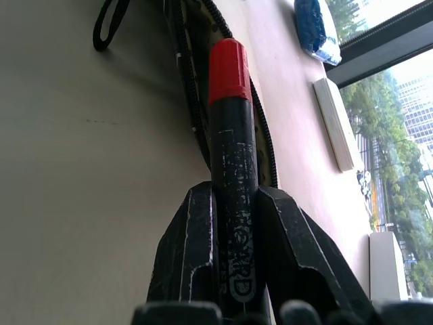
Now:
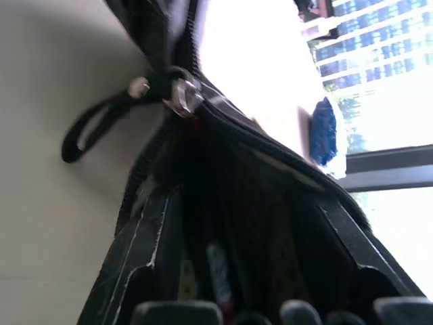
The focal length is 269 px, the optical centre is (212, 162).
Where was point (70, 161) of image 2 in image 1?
[100, 51]
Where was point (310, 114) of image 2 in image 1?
[292, 6]
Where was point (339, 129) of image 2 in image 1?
[324, 11]
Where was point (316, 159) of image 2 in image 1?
[308, 48]
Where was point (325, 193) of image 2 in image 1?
on the gripper
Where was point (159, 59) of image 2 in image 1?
out of view
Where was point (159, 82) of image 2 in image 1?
out of view
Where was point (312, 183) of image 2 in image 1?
on the gripper
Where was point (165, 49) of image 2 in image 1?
out of view
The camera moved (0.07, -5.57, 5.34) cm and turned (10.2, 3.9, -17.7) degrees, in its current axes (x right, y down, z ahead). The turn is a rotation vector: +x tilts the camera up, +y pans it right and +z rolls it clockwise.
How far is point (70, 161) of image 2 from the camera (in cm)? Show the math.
Same point in image 1: (100, 51)
Lens distortion: small
With the camera's turn undone = (100, 51) rotated by (-10.2, -3.9, 17.7) degrees = (117, 71)
Disparity in y = 71 - 161 = -90 px
Pixels from centre = 71 - 162 = -91 px
Depth = (focal length × move down - pixels from centre × move ahead) / disparity = (269 × (-5.57) - (-91) × 5.34) / (-90) = (-1498.33 - (-485.94)) / (-90) = -1012.39 / (-90) = 11.2 cm
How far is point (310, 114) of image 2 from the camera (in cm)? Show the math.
Same point in image 1: (292, 6)
Lens distortion: small
With the camera's turn undone = (292, 6) rotated by (-10.2, -3.9, 17.7) degrees = (300, 92)
Disparity in y = 92 - 114 = -22 px
Pixels from centre = 92 - 162 = -70 px
Depth = (focal length × move down - pixels from centre × move ahead) / disparity = (269 × (-5.57) - (-70) × 5.34) / (-22) = (-1498.33 - (-373.8)) / (-22) = -1124.53 / (-22) = 51.1 cm
